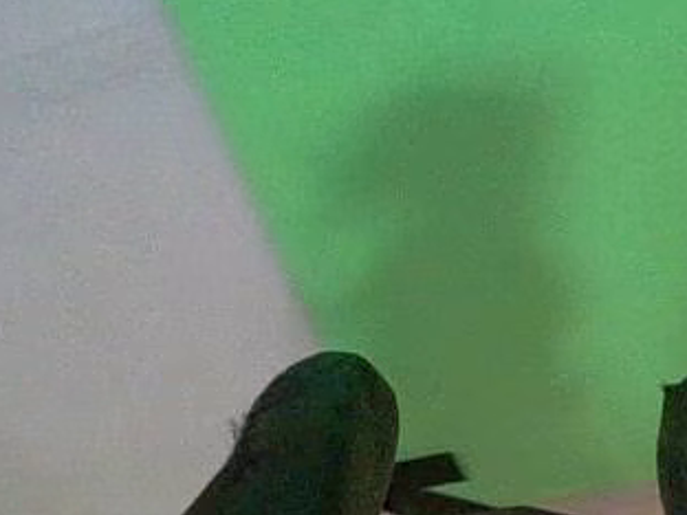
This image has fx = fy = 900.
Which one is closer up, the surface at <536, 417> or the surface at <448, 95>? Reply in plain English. Depth-wise, of the surface at <536, 417> and the surface at <448, 95>, the nearer is the surface at <448, 95>.
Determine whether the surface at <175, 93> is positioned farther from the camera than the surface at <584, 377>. no
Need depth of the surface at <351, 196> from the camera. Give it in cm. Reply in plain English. The surface at <351, 196> sits 25.6 cm from the camera.
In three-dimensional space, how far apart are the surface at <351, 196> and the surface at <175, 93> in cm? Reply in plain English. Straight-line distance, the surface at <351, 196> to the surface at <175, 93>: 5.3 cm.
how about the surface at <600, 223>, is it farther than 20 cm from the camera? yes
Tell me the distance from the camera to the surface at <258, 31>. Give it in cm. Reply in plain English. The z-distance from the camera to the surface at <258, 31> is 23.0 cm.
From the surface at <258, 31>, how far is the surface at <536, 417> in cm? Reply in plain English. The Euclidean distance from the surface at <258, 31> to the surface at <536, 417> measures 15.8 cm.
